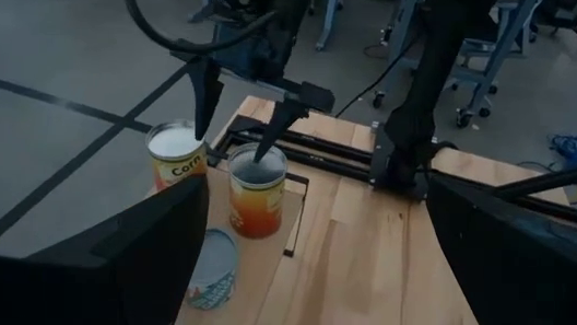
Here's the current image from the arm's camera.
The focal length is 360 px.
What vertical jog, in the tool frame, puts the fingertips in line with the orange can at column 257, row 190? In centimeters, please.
13.1cm down.

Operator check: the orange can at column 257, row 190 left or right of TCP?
Left.

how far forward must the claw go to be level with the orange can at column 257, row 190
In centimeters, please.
24.0cm.

